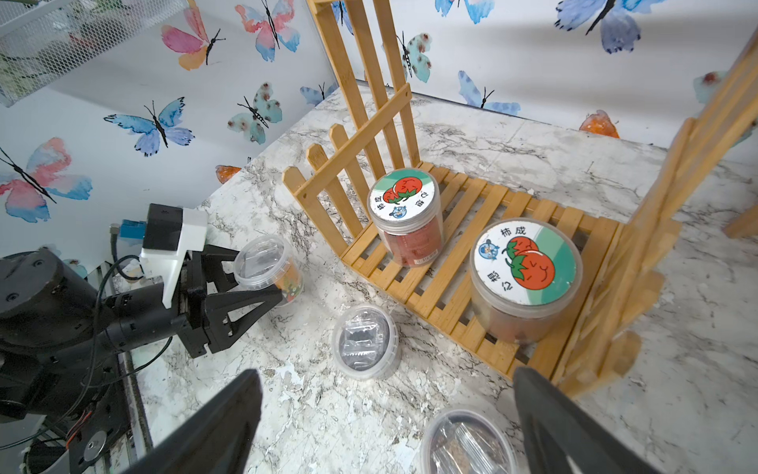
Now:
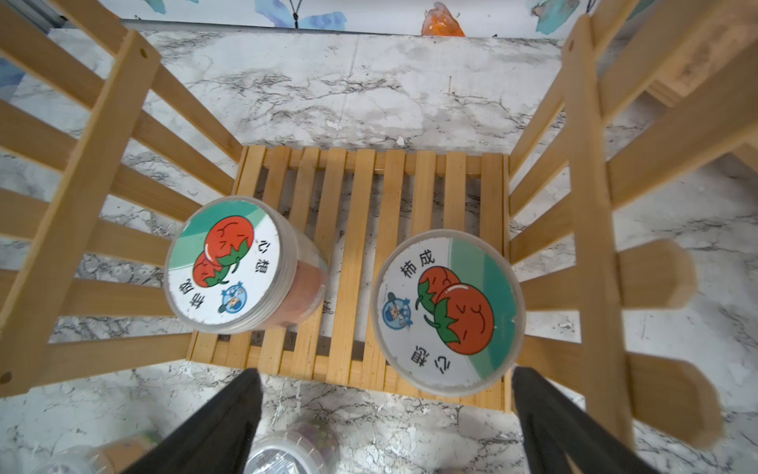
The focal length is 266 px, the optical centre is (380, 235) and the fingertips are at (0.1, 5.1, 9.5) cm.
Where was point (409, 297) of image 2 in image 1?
[500, 246]
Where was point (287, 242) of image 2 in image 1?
[436, 199]
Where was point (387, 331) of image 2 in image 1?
[478, 257]
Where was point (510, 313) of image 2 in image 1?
[568, 278]
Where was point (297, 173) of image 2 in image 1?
[446, 186]
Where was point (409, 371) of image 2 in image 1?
[483, 280]
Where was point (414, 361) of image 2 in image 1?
[488, 277]
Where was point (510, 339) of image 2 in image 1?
[561, 292]
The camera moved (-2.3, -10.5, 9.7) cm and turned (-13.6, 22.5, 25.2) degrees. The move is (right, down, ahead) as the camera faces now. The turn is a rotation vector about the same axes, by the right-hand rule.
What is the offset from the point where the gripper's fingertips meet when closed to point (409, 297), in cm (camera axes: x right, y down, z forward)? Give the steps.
In image 1: (500, 246)
Lens distortion: small
Corrected for the turn = (500, 246) rotated by (13.6, -22.5, -25.2) degrees = (373, 157)
Parallax in y = 157 − 297 = -140 px
Pixels from centre = 157 − 235 = -78 px
Depth = (focal length × move down − pixels from centre × move ahead) / parallax = (266 × (-10.5) − (-78) × 9.7) / (-140) = (-2793 − (-756.6)) / (-140) = -2036.4 / (-140) = 14.5 cm
Right of the camera ≈ 1.6 cm
Down from the camera ≈ 3.2 cm
From the fingertips = (right, down, depth) − fingertips = (1.6, 3.2, 14.5) − (0.1, 5.1, 9.5) = (1.5, -1.9, 5.0) cm
Between the fingers? no
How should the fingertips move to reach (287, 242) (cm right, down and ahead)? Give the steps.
In image 1: (436, 199)
Lens distortion: small
Corrected for the turn = (436, 199) rotated by (13.6, -22.5, -25.2) degrees = (296, 133)
Parallax in y = 133 − 242 = -109 px
Pixels from centre = 133 − 235 = -102 px
Depth = (focal length × move down − pixels from centre × move ahead) / parallax = (266 × (-10.5) − (-102) × 9.7) / (-109) = (-2793 − (-989.4)) / (-109) = -1803.6 / (-109) = 16.5 cm
Right of the camera = (x − centre x) × depth / focal length = (287 − 380) × 16.5 / 266 = -5.8 cm
Down from the camera = (y − centre y) × depth / focal length = (242 − 235) × 16.5 / 266 = 0.4 cm
From the fingertips = (right, down, depth) − fingertips = (-5.8, 0.4, 16.5) − (0.1, 5.1, 9.5) = (-5.9, -4.7, 7.0) cm
Between the fingers? no
